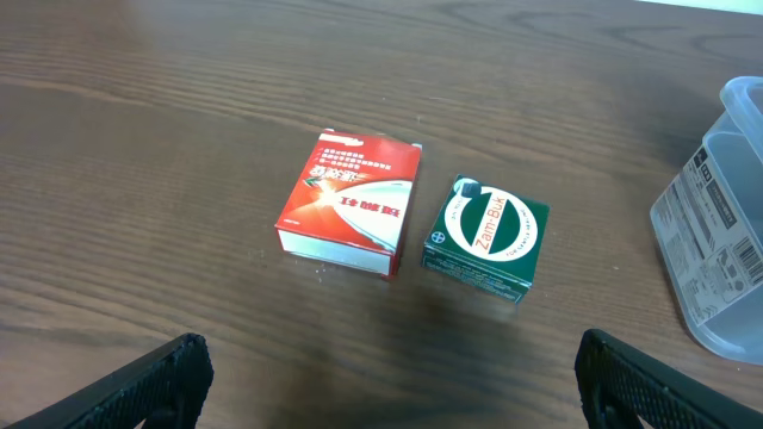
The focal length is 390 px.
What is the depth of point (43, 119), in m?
0.308
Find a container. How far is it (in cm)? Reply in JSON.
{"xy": [706, 213], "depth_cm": 20.4}
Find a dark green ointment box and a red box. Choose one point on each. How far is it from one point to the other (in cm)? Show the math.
Dark green ointment box: at (485, 236), depth: about 22.6 cm
Red box: at (342, 215), depth: about 22.7 cm
Difference across the image: about 8.4 cm
Depth difference = 22.7 - 22.6 = 0.1 cm
Distance = sqrt(difference across the image^2 + depth difference^2) = sqrt(8.4^2 + 0.1^2) = 8.4 cm
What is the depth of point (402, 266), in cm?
24.2
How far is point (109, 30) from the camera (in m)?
0.393
